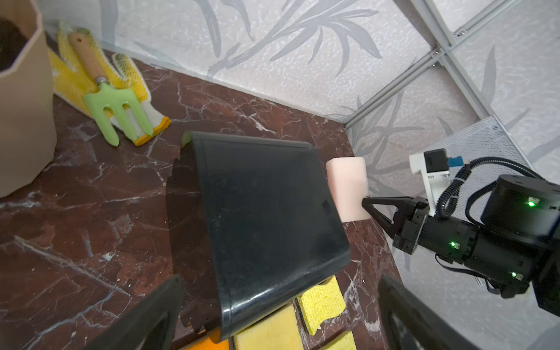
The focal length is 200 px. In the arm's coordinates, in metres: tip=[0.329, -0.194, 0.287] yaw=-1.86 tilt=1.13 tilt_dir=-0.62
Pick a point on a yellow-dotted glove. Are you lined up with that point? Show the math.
Yellow-dotted glove: at (73, 83)
Spot straight below the gripper: (213, 293)
Error right in the image ≈ -0.220 m
Error up in the image ≈ 0.274 m
Image right, in the arm's axes = (cos(yaw), sin(yaw)) = (cos(-1.86), sin(-1.86)) = (-0.285, -0.958)
Image up, in the arm's axes = (-sin(yaw), cos(yaw)) = (0.958, -0.285)
Move = error right × image right + error up × image up = -0.220 × (-0.285, -0.958) + 0.274 × (0.958, -0.285) = (0.325, 0.133) m
Goal = tip + move = (0.329, -0.194) + (0.325, 0.133) = (0.654, -0.061) m
Distance to move = √(0.325² + 0.133²) = 0.351 m
Lined up (within 0.02 m)? 0.351 ≥ 0.02, so no
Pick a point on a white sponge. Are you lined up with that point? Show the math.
White sponge: at (347, 175)
Spot straight below the gripper: (213, 293)
Error right in the image ≈ 0.227 m
Error up in the image ≈ 0.188 m
Image right, in the arm's axes = (cos(yaw), sin(yaw)) = (cos(-1.86), sin(-1.86)) = (-0.285, -0.958)
Image up, in the arm's axes = (-sin(yaw), cos(yaw)) = (0.958, -0.285)
Move = error right × image right + error up × image up = 0.227 × (-0.285, -0.958) + 0.188 × (0.958, -0.285) = (0.115, -0.271) m
Goal = tip + move = (0.329, -0.194) + (0.115, -0.271) = (0.444, -0.465) m
Distance to move = √(0.115² + (-0.271)²) = 0.294 m
Lined up (within 0.02 m)? 0.294 ≥ 0.02, so no
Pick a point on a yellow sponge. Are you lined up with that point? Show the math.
Yellow sponge: at (321, 302)
Spot straight below the gripper: (213, 293)
Error right in the image ≈ 0.282 m
Error up in the image ≈ -0.001 m
Image right, in the arm's axes = (cos(yaw), sin(yaw)) = (cos(-1.86), sin(-1.86)) = (-0.285, -0.958)
Image up, in the arm's axes = (-sin(yaw), cos(yaw)) = (0.958, -0.285)
Move = error right × image right + error up × image up = 0.282 × (-0.285, -0.958) + (-0.001) × (0.958, -0.285) = (-0.081, -0.270) m
Goal = tip + move = (0.329, -0.194) + (-0.081, -0.270) = (0.248, -0.464) m
Distance to move = √((-0.081)² + (-0.270)²) = 0.282 m
Lined up (within 0.02 m)? 0.282 ≥ 0.02, so no
